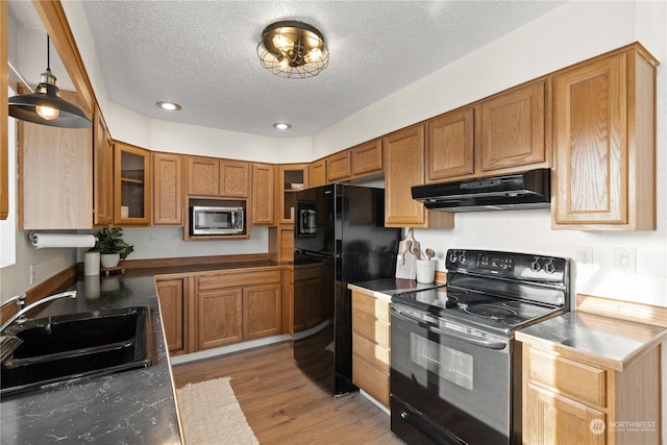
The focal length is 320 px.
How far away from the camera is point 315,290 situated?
9.27ft

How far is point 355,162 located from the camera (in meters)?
3.01

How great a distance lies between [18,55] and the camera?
143 centimetres

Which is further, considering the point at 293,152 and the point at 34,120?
the point at 293,152

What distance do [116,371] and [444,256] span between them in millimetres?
2148

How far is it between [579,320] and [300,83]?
2.30 m

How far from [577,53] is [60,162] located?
2754 mm

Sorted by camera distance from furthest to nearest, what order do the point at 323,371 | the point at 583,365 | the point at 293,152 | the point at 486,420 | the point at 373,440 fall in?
the point at 293,152
the point at 323,371
the point at 373,440
the point at 486,420
the point at 583,365

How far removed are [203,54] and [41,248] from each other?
5.31 ft

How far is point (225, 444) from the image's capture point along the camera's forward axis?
201 cm

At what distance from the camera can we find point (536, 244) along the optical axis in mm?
1931

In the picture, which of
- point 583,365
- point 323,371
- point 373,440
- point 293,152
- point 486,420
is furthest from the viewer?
point 293,152

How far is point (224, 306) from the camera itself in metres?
3.33

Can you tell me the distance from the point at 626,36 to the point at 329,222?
1943 mm

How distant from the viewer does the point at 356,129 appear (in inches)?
120

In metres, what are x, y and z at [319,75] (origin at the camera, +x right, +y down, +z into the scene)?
(-0.10, -1.06, 2.32)

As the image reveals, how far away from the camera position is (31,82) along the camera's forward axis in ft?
5.32

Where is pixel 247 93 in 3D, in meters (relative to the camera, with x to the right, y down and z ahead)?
(-0.71, -1.06, 2.63)

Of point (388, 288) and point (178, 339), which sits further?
point (178, 339)

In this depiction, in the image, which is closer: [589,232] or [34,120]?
[34,120]

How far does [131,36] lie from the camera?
6.09 feet

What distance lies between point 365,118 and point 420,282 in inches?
60.6

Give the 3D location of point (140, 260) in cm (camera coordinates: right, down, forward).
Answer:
(-207, 40, 344)
